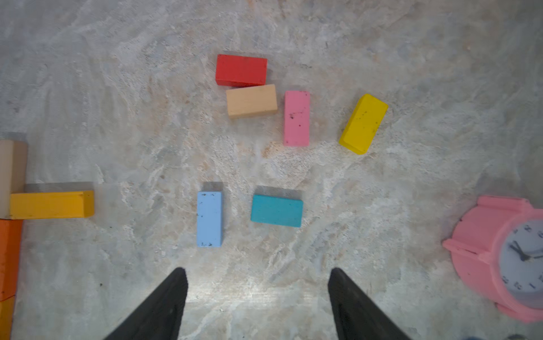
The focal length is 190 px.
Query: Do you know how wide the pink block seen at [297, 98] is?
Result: Probably around 1.2 inches.
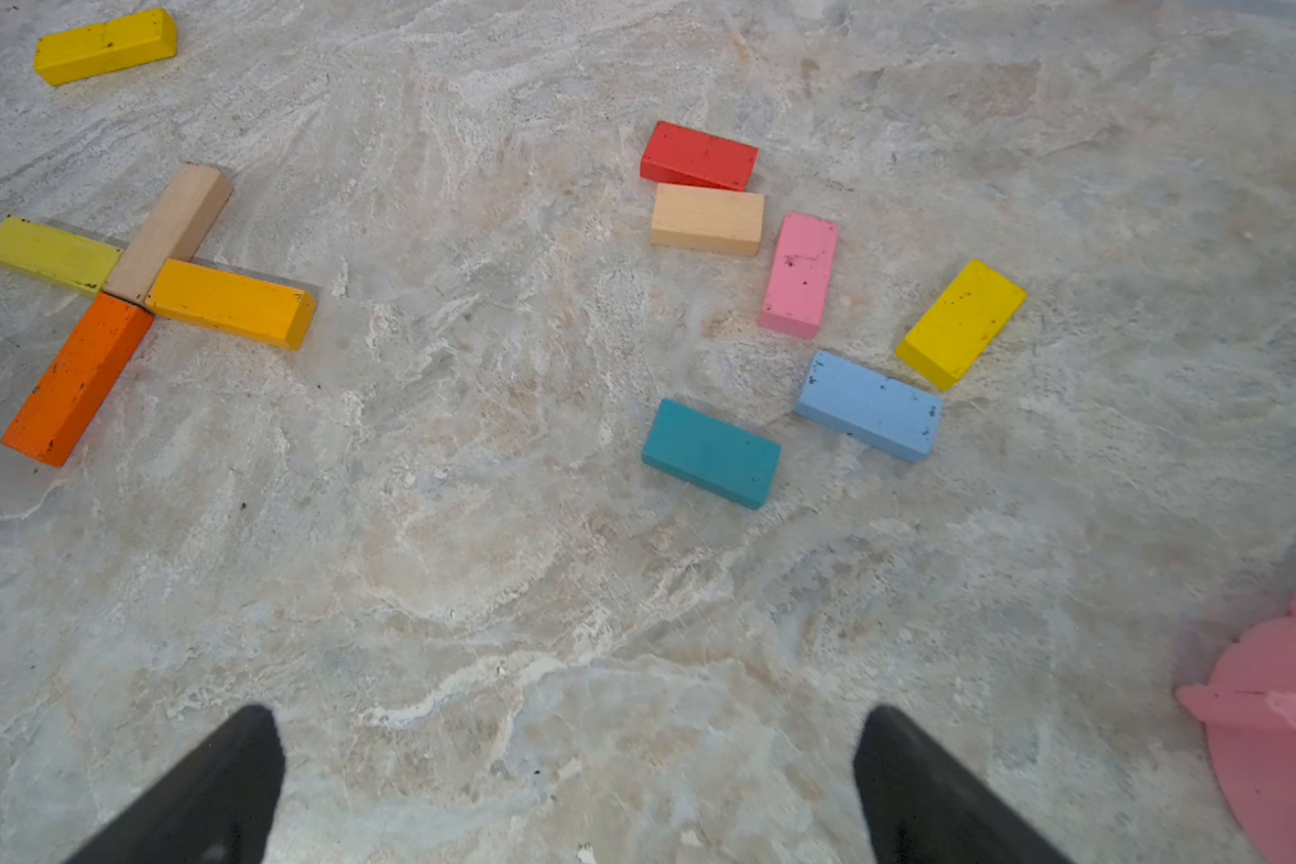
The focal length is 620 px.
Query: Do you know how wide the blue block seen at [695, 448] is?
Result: Probably around 1.2 inches.
